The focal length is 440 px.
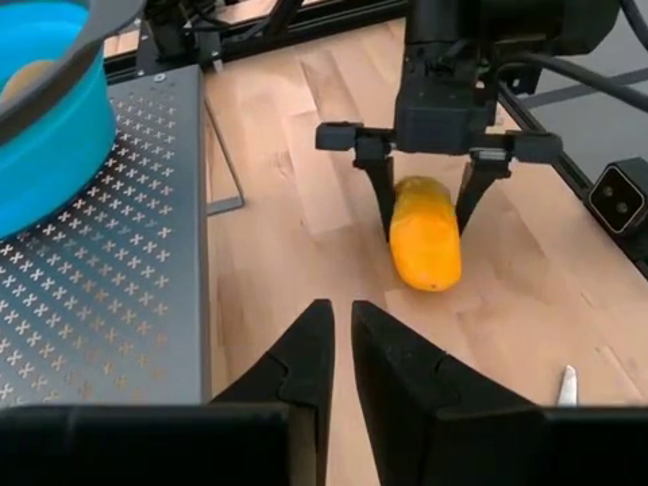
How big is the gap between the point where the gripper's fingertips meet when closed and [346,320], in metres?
0.248

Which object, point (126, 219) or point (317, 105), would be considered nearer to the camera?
point (126, 219)

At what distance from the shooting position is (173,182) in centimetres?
24.9

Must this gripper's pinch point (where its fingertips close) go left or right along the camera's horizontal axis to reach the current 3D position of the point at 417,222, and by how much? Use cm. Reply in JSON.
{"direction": "right", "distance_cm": 6.8}

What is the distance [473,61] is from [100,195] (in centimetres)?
25.5

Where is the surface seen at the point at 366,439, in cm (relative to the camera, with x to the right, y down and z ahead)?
(2.8, 13.3, 29.7)

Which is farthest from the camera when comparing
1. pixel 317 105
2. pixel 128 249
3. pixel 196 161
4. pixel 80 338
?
pixel 317 105

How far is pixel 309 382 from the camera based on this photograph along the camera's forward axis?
6.5 centimetres

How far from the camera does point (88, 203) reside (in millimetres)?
249

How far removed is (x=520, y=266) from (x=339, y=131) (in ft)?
0.608

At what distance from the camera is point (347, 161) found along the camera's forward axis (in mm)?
469

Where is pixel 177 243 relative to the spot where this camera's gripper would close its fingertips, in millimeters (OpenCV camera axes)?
(-80, -20, 111)

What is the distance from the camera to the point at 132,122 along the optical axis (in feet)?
0.962

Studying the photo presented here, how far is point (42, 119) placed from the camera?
0.196 m

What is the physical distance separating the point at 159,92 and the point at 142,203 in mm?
112

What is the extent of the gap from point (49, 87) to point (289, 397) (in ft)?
0.641

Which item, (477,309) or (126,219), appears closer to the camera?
(126,219)

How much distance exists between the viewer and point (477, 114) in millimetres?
287

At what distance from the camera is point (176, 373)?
176mm

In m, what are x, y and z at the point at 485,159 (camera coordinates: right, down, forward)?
(0.118, -0.061, 0.326)

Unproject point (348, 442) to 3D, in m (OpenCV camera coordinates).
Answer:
(0.017, 0.136, 0.297)

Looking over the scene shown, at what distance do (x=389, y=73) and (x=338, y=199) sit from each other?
22.1 cm

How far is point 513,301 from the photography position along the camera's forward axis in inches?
13.69

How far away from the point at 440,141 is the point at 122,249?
0.209 meters

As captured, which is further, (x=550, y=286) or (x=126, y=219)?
(x=550, y=286)

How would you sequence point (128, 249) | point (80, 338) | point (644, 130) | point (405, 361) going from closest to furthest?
1. point (405, 361)
2. point (80, 338)
3. point (128, 249)
4. point (644, 130)

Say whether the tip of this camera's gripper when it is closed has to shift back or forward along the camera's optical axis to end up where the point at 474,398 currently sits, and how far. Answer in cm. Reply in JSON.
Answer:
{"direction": "back", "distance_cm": 4.9}
